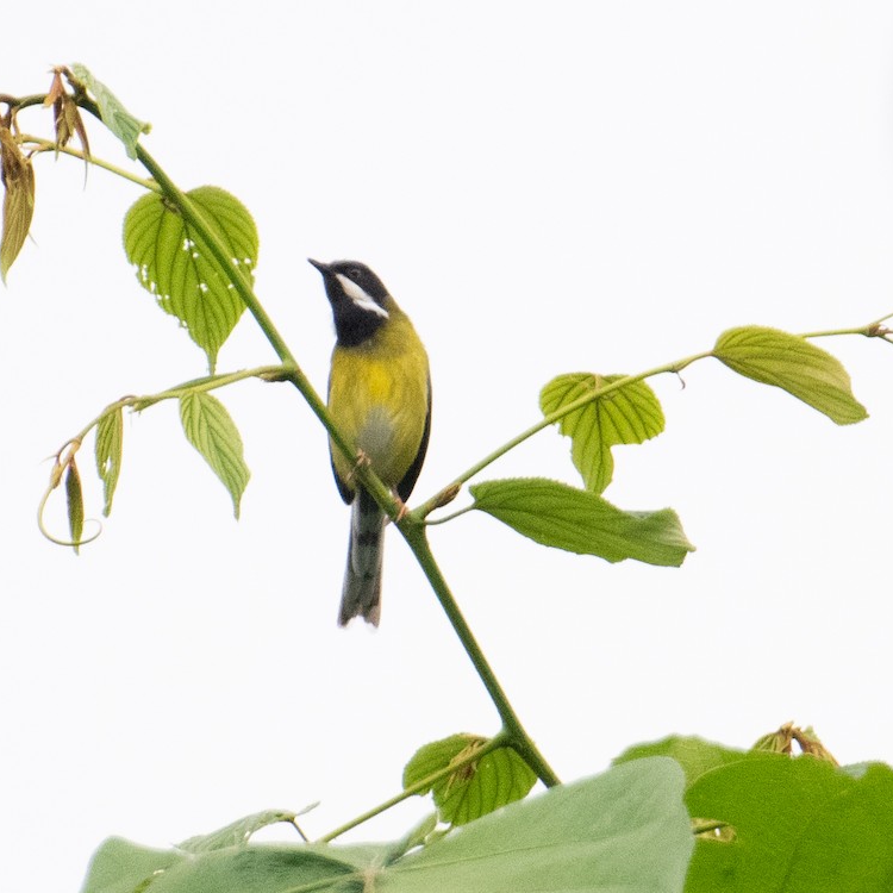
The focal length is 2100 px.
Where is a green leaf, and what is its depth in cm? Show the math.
Position in the image: (566, 842)
Endpoints: (354, 887), (685, 816)
Size in the image = √((685 − 354)² + (887 − 816)²) = 339 px
Real size ≈ 9.3 cm
Depth = focal length × real size / size in the image = 2100 × 9.3 / 339 = 57.6 cm
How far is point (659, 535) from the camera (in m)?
0.771
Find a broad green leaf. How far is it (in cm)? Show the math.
Position in the image: (582, 520)
Endpoints: (470, 492), (691, 549)
Size in the image = √((691 − 470)² + (549 − 492)²) = 228 px
Real size ≈ 8.4 cm
Depth = focal length × real size / size in the image = 2100 × 8.4 / 228 = 77.4 cm
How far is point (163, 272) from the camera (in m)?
0.891
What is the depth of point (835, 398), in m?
0.825
